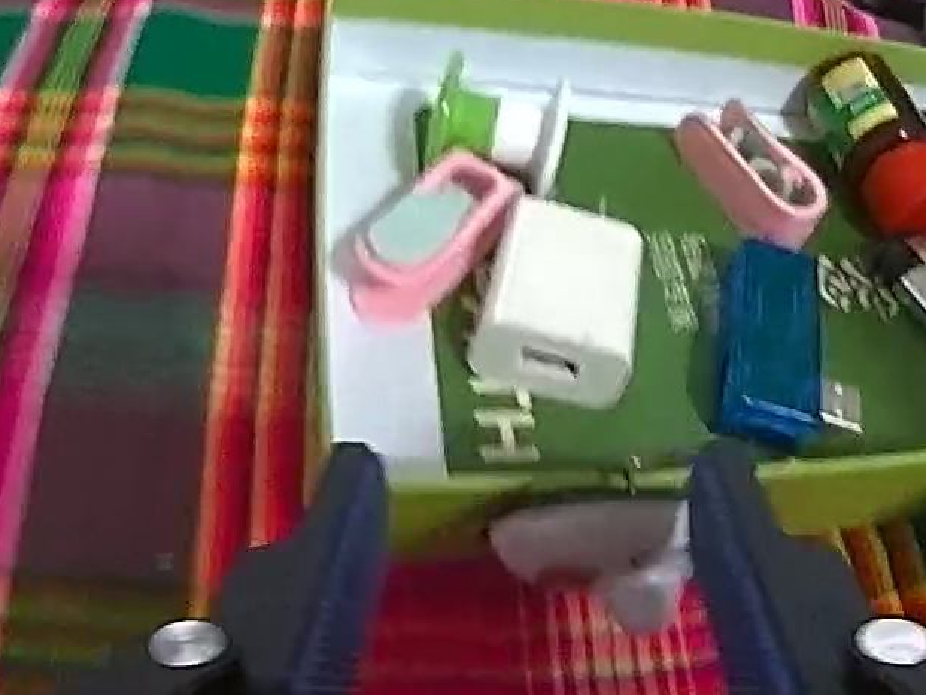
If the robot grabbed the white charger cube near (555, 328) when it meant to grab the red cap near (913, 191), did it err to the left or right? Left
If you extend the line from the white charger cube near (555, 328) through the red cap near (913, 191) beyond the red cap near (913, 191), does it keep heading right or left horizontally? Right
